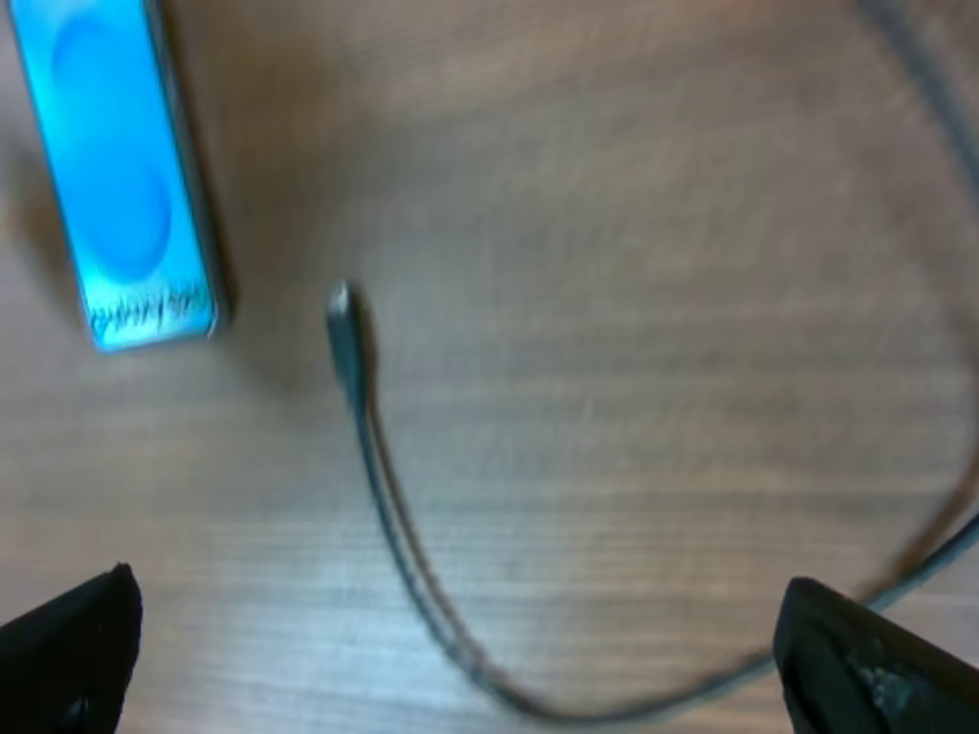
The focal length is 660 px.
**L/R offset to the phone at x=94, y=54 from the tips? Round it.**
Left: 0.13 metres.

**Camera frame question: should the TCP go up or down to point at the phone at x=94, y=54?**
Up.

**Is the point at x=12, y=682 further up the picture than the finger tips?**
No.

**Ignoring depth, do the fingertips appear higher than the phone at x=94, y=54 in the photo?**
No.

